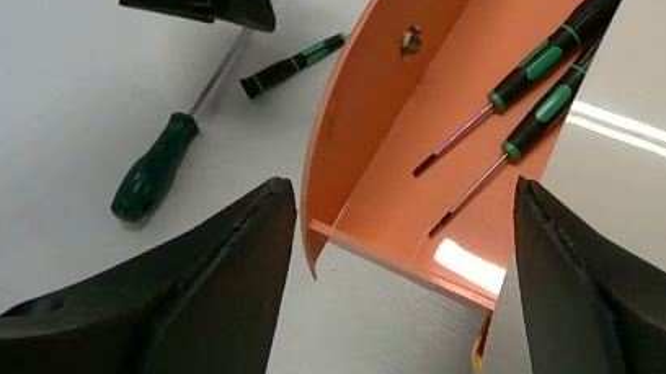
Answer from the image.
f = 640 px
**Question:** The small black-and-green screwdriver at 554,105 is on the left or the right of the end effector?
Options: left | right
**Answer:** right

**Question:** how much further forward from the jaw tips to the small black-and-green screwdriver at 554,105
Options: 0.030 m | 0.182 m | 0.055 m | 0.100 m
**Answer:** 0.100 m

